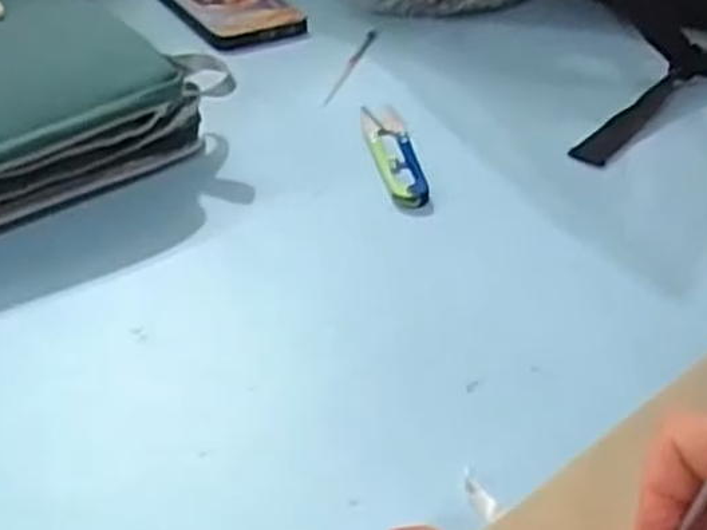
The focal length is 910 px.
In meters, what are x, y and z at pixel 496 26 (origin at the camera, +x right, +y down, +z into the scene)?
(0.110, -0.185, 0.703)

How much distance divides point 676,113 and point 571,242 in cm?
17.5

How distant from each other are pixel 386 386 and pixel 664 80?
352mm

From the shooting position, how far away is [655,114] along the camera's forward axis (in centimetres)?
60.4

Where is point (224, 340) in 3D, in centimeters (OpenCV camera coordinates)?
(-6.0, 3.5, 42.6)

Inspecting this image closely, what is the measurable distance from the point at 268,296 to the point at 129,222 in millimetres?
101

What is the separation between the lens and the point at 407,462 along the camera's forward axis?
377mm

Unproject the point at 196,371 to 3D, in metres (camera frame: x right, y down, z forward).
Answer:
(-0.071, 0.048, 0.412)

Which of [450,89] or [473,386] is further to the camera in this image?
[450,89]

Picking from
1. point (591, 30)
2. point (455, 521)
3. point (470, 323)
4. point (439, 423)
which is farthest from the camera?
point (591, 30)

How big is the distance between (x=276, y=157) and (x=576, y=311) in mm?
206

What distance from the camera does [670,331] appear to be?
435 millimetres

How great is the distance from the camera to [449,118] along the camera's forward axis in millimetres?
598

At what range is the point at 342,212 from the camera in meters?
0.51

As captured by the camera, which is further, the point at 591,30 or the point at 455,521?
the point at 591,30

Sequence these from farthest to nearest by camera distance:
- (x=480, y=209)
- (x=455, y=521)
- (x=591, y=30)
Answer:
(x=591, y=30) > (x=480, y=209) > (x=455, y=521)

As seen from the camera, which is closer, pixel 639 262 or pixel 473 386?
pixel 473 386

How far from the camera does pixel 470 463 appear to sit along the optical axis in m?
0.38

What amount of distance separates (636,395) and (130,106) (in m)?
0.30

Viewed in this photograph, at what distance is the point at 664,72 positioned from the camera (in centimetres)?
65.0

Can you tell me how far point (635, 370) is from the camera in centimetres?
41.6

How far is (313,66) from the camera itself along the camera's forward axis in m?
0.64

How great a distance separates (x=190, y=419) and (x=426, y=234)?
0.17 m
